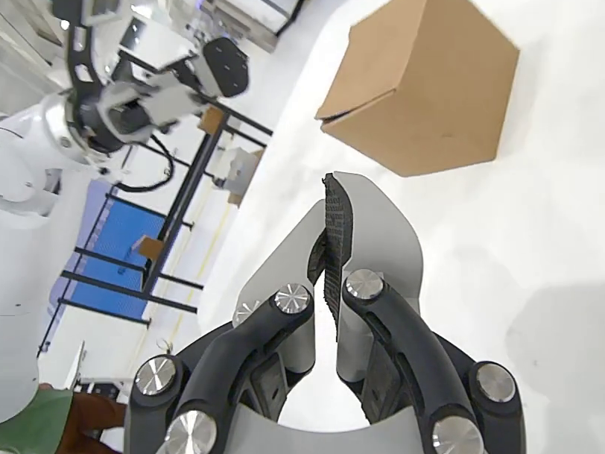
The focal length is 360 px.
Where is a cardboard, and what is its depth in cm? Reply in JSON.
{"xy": [422, 86], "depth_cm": 17.9}
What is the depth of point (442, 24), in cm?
18.6
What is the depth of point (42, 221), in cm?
36.5
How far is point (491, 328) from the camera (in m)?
0.168
